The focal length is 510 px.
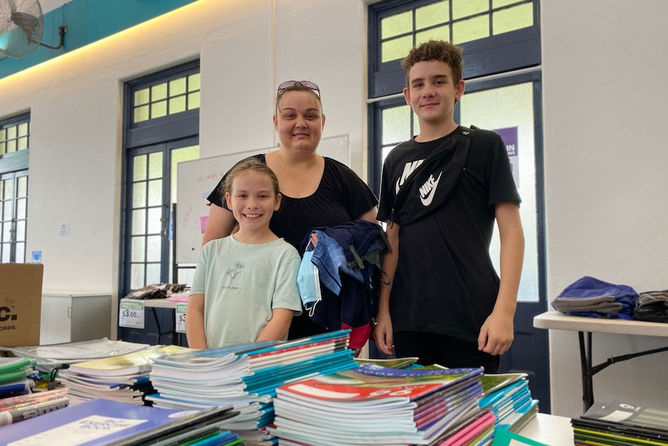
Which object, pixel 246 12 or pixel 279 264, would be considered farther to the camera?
pixel 246 12

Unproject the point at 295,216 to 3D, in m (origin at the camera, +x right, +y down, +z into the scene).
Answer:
(-0.11, -0.02, 1.51)

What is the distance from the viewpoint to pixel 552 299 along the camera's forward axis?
2.90m

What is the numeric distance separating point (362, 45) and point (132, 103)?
2930mm

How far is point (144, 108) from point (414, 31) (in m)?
3.09

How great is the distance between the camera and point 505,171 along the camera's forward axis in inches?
54.4

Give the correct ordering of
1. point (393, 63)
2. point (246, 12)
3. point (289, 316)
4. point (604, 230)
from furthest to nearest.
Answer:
point (246, 12) → point (393, 63) → point (604, 230) → point (289, 316)

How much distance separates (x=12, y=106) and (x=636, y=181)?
22.9 ft

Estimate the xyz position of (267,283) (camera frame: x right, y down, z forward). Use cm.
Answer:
(-18, 16, 139)

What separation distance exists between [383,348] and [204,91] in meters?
3.79

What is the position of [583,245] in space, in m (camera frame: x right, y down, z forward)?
(1.37, 0.12, 2.80)

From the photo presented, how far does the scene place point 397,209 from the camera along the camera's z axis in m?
1.51

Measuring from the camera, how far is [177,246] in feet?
15.1

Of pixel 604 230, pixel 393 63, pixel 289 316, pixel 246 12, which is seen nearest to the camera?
pixel 289 316

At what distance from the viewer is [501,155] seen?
1412mm

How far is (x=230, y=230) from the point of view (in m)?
1.60

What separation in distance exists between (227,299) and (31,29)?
298cm

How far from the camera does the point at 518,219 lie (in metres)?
1.38

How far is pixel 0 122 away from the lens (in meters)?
6.82

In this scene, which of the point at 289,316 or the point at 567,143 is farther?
the point at 567,143

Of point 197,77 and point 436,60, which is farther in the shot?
point 197,77

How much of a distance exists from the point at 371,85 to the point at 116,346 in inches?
114

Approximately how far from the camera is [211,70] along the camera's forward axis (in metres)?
4.62
